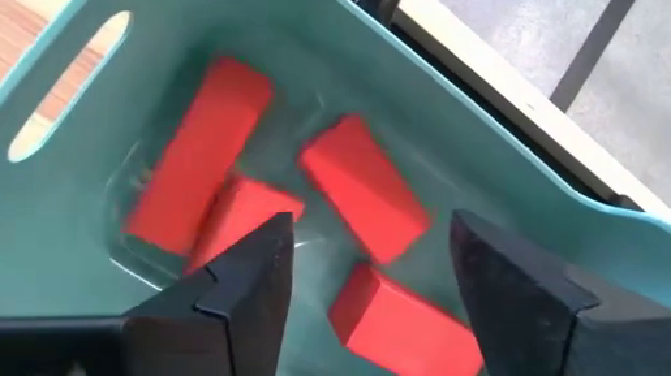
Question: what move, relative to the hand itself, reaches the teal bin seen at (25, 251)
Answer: left: 10.8 cm / down: 1.8 cm / forward: 1.7 cm

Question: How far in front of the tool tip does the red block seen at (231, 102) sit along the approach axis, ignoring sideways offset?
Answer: 6.6 cm

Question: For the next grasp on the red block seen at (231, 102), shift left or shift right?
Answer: left

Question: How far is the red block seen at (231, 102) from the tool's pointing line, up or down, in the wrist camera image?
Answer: up: 1.8 cm

